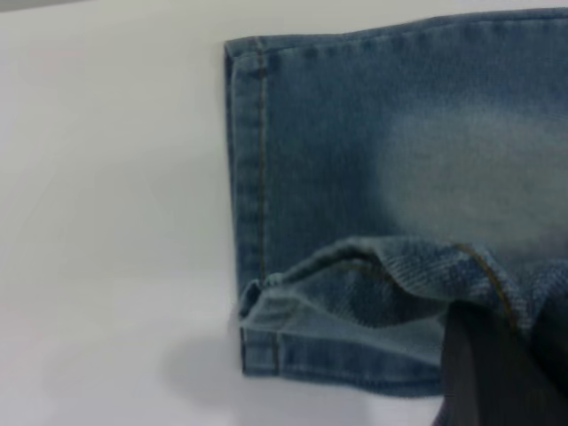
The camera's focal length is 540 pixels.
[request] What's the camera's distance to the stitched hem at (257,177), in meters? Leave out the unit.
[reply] 0.305
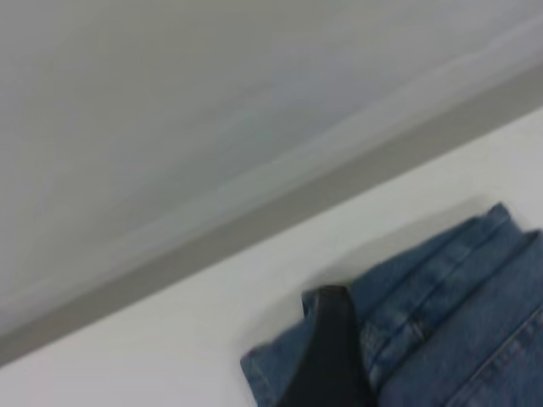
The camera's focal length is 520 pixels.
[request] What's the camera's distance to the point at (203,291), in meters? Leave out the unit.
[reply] 0.479
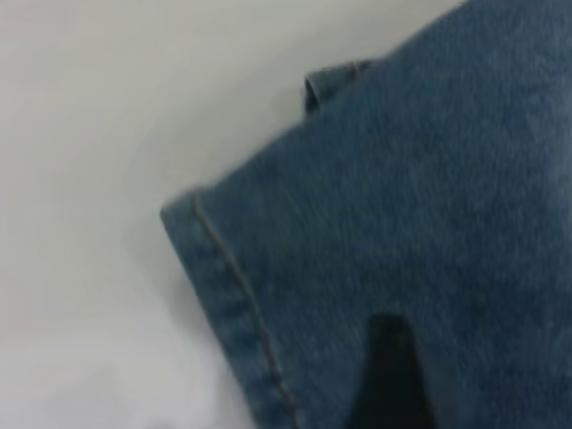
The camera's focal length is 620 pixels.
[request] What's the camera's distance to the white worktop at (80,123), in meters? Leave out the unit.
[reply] 0.242
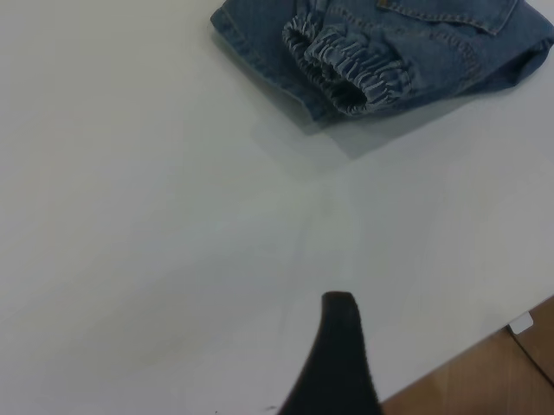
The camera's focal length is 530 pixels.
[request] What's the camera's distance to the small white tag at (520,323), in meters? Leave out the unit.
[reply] 0.453
